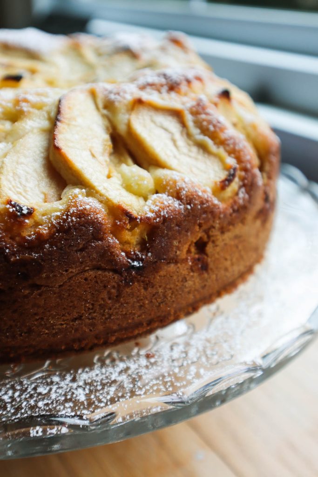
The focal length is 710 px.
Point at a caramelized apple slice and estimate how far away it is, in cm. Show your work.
Position in the image: (87, 150)
Edges: (62, 97), (133, 213)
Size in the image = √((133 - 62)² + (213 - 97)²) = 136 px
True size ≈ 5.0 cm
Distance from the camera = focal length · true size / size in the image = 710 · 5.0 / 136 = 26.1 cm
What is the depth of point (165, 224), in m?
0.260
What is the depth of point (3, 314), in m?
0.252
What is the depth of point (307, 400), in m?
0.280
